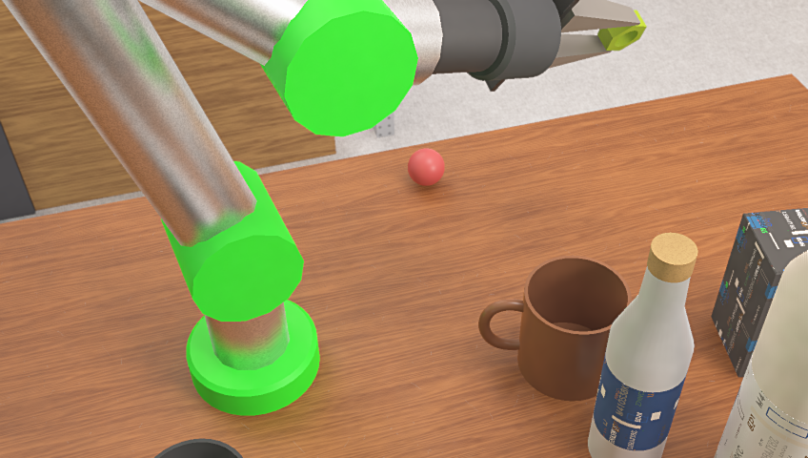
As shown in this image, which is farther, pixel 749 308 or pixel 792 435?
pixel 749 308

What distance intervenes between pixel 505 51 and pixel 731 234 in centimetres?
41.3

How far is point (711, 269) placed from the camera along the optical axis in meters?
0.922

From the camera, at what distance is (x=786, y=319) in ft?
1.912

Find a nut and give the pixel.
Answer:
[621, 35]

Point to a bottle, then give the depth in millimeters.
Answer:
(646,358), 660 millimeters

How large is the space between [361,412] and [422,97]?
1816mm

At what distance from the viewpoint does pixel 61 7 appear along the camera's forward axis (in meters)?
0.530

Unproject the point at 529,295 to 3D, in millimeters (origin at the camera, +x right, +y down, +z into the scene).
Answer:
(108, 57, 813)

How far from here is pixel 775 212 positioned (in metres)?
0.787

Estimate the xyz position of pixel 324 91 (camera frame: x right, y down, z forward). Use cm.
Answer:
(-4.8, -8.3, 56.8)

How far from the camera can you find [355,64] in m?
0.565

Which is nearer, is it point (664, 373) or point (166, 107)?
point (166, 107)

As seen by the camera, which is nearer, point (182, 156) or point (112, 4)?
point (112, 4)

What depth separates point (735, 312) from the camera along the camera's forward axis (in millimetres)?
822

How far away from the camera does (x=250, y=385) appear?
79.0 centimetres

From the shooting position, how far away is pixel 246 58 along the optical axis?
2.125 metres

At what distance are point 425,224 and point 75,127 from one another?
1396 mm

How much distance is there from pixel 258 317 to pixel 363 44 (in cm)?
28.6
